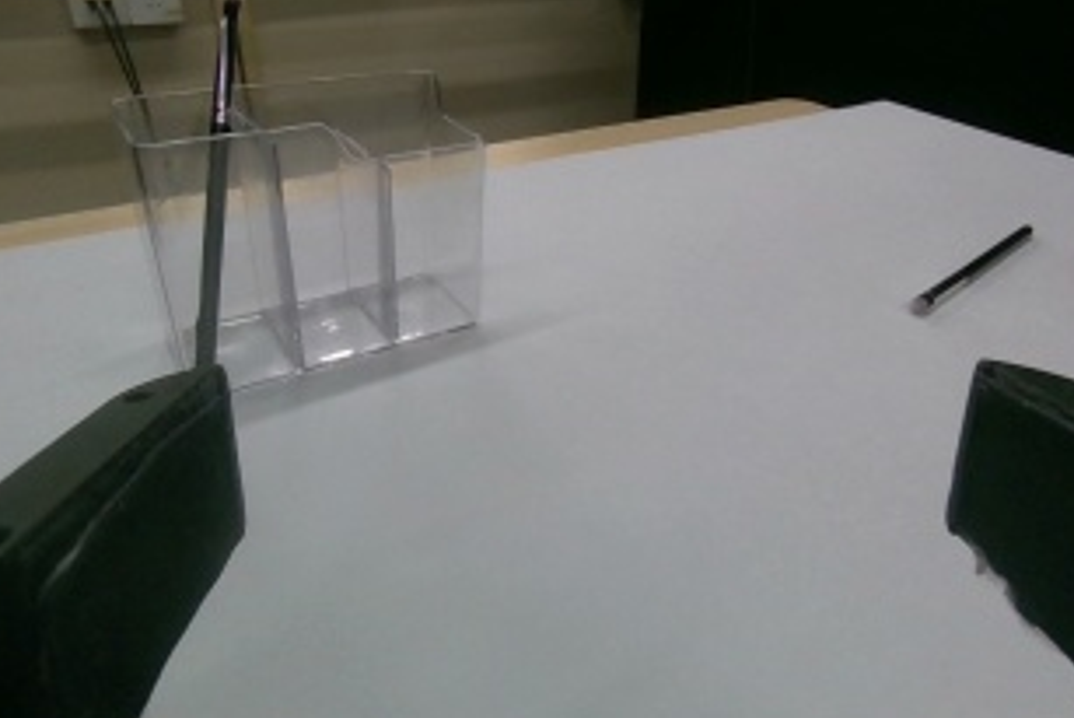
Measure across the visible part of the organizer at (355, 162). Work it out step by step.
Real span ≈ 12.6 cm
Edges: (155, 250), (485, 171)
Apparent span = sqrt((485 - 155)^2 + (250 - 171)^2) = 339 px
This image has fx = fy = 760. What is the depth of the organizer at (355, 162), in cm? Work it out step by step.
Distance from the camera = focal length * real span / apparent span = 760 * 12.6 / 339 = 28.2 cm
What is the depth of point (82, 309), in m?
0.347
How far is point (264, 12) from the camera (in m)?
1.440
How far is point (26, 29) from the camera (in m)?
1.227
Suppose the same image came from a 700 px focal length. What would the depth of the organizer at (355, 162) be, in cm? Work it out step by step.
Distance from the camera = focal length * real span / apparent span = 700 * 12.6 / 339 = 26.0 cm
